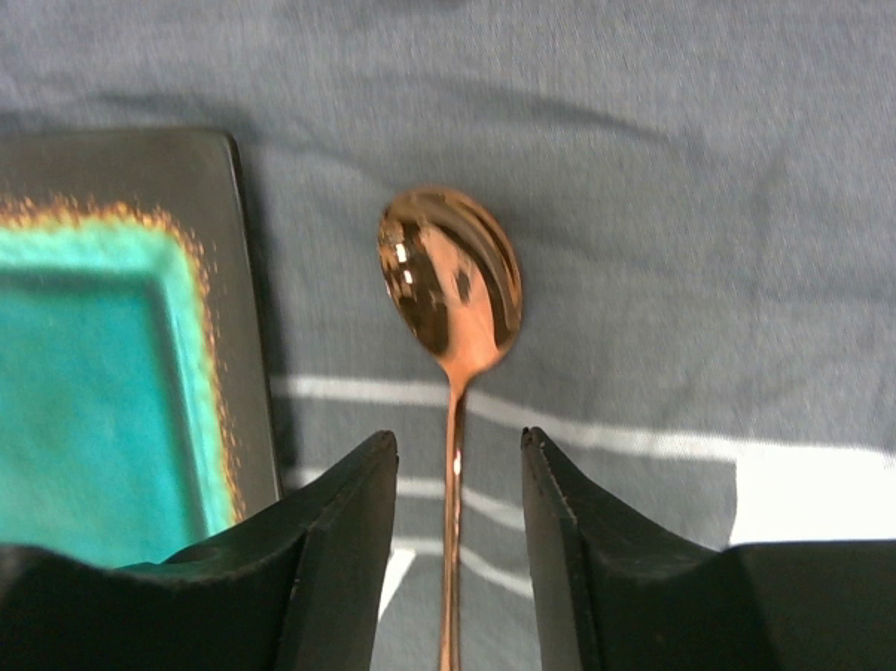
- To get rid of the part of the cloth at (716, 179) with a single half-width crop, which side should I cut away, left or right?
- right
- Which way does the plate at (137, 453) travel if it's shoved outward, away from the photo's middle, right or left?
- left
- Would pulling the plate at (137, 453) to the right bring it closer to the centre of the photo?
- yes
